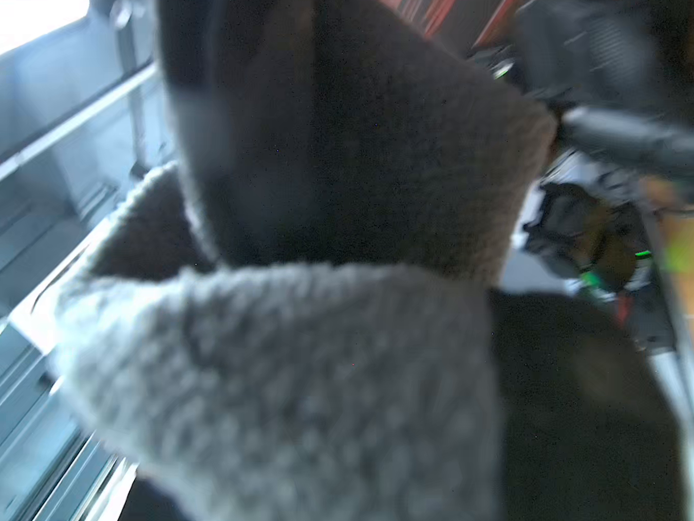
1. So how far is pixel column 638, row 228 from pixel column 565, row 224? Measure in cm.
Straight line: 14.8 centimeters.
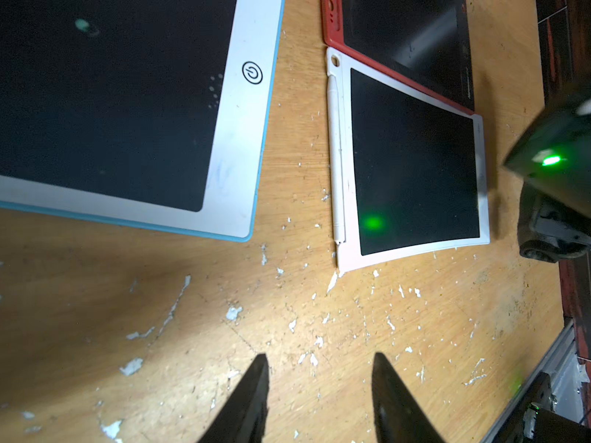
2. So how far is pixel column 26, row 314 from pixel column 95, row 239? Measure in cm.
Straight line: 3.5 centimeters.
